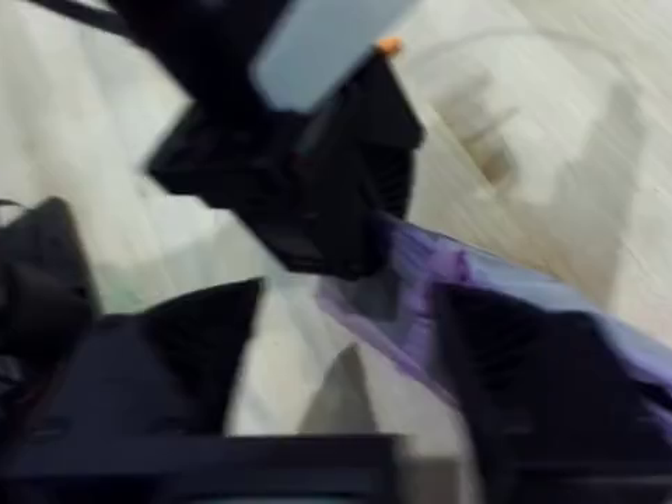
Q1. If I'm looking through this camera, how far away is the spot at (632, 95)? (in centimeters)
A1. 32.7 centimeters.

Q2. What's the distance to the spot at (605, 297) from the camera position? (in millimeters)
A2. 296 millimeters.

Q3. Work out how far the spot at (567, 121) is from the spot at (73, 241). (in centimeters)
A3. 37.9 centimeters.

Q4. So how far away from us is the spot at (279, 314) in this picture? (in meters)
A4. 0.349 meters.

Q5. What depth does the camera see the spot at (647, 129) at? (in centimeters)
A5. 31.8 centimeters.

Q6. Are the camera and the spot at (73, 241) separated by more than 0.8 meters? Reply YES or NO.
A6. NO.

